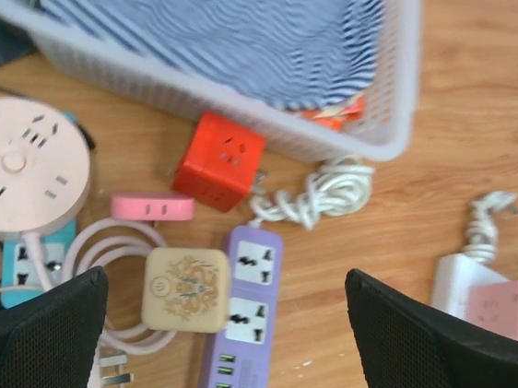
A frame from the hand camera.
[request] If the gripper were directly over the power strip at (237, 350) but should be over the pink plug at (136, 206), which way should it shift to correct the error, right or left?
(A) right (B) left
[reply] B
[request] If the power strip is dragged toward the pink cube socket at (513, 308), which side of the power strip trails, left or right?
(A) left (B) right
[reply] A
[request] Suppose the pink plug stays put and the pink cube socket gets nudged toward it. Seen from the camera, does the pink cube socket slide left or right?
(A) left (B) right
[reply] A
